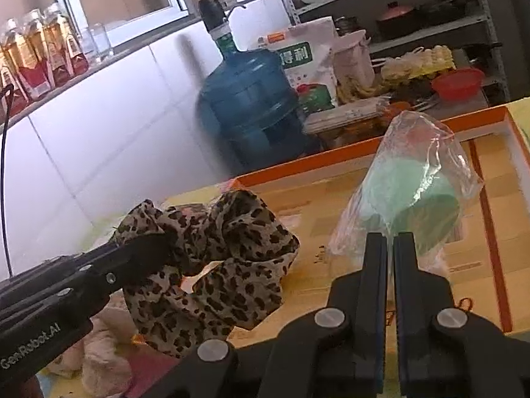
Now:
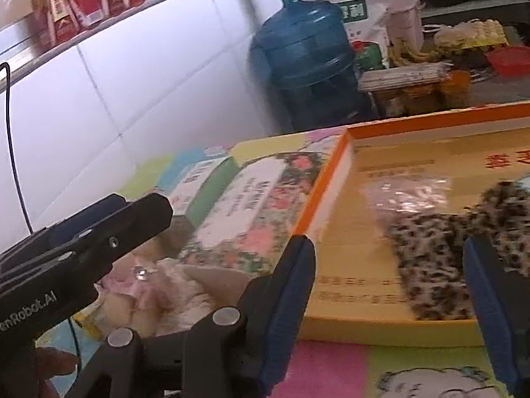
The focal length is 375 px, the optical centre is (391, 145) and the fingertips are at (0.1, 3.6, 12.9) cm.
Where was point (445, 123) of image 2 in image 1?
[332, 160]
